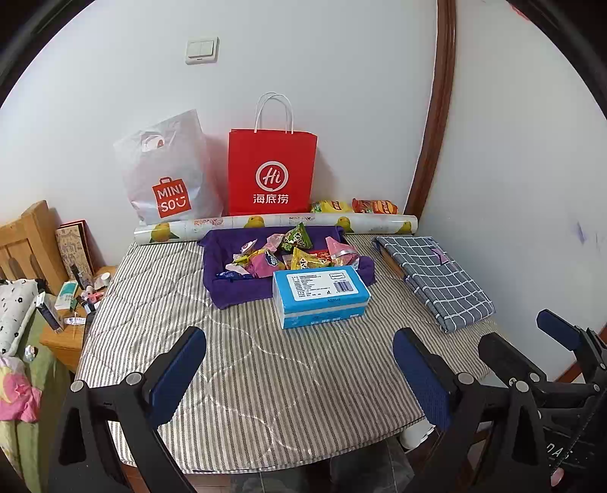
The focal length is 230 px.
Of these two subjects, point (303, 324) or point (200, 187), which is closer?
point (303, 324)

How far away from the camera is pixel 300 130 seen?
61.5 centimetres

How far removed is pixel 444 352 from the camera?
0.358m

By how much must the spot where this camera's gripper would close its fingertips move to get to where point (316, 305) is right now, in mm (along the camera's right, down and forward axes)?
(27, 32, 235)

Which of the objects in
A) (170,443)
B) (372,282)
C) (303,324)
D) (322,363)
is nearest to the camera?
(170,443)

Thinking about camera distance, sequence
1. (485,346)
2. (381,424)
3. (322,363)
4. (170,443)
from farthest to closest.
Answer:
(322,363) > (381,424) > (170,443) > (485,346)

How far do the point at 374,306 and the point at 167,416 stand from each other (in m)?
0.434

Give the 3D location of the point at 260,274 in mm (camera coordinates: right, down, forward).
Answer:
(-68, 19, 400)

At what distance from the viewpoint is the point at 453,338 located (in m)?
0.385

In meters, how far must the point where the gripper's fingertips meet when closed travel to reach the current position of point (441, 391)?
0.085

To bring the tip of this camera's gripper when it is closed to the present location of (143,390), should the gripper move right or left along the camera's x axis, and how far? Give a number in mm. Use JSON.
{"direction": "left", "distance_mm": 56}

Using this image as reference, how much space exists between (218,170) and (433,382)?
2.323 feet

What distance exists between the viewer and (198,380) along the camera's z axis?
0.915 ft

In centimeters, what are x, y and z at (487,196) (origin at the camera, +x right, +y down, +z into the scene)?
(58.2, -20.6, 52.5)

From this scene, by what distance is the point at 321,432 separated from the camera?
24.2 cm

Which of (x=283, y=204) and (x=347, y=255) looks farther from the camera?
(x=283, y=204)

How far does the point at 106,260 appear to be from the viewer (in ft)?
2.207

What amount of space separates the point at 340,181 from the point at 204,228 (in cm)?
47.2

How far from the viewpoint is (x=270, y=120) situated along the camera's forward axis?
57.7cm

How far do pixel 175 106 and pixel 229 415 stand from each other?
716 millimetres

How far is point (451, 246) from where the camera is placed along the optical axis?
0.709m

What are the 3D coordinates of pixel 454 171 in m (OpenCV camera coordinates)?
(0.545, -0.322, 0.641)

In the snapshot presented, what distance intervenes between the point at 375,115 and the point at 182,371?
81.8cm

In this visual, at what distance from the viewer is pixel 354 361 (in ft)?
1.111

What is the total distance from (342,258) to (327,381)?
0.827 ft

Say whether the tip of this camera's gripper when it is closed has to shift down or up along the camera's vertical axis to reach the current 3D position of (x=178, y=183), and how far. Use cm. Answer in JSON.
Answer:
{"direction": "up", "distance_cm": 22.8}

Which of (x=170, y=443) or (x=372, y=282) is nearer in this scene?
(x=170, y=443)
